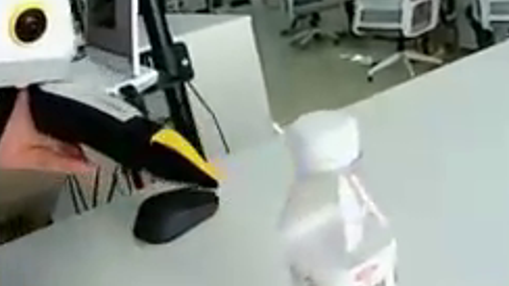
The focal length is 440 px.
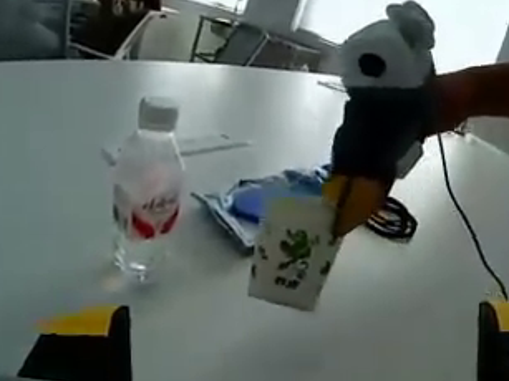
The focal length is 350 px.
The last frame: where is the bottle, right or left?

Left.

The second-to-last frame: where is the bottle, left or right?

Right.

